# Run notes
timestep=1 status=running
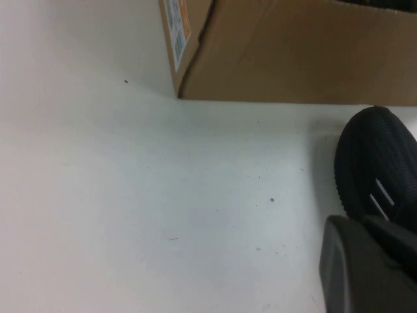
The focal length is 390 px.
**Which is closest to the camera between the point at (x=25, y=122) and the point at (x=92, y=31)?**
point at (x=25, y=122)

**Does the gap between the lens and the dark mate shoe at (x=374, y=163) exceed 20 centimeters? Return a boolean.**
True

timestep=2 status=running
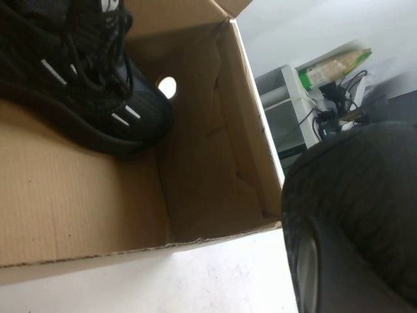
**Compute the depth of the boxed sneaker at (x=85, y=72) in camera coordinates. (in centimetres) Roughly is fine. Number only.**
27

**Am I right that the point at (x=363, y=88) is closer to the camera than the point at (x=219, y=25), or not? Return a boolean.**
False

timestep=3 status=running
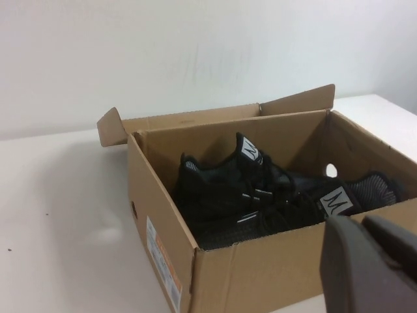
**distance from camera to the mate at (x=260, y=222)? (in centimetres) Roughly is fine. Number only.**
47

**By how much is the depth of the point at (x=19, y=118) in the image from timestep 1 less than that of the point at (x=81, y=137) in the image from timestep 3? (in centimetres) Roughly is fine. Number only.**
41

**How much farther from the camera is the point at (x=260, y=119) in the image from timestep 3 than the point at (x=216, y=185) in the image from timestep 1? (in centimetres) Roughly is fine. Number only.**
23

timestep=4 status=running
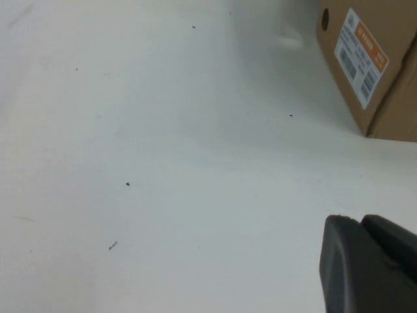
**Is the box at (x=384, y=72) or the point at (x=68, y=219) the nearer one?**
point at (x=68, y=219)

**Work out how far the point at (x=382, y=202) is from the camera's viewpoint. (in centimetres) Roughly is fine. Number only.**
30

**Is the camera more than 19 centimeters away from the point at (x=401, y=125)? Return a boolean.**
True

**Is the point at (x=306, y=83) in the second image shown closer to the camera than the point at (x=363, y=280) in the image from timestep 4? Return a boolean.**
False

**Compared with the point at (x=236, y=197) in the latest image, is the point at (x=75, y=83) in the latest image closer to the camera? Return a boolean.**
False

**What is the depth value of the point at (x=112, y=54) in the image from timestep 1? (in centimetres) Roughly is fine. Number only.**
35

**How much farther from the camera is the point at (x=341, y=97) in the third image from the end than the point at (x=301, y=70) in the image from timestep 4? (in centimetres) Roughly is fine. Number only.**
119

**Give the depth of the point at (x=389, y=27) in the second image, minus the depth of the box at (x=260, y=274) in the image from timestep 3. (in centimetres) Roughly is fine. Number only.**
90

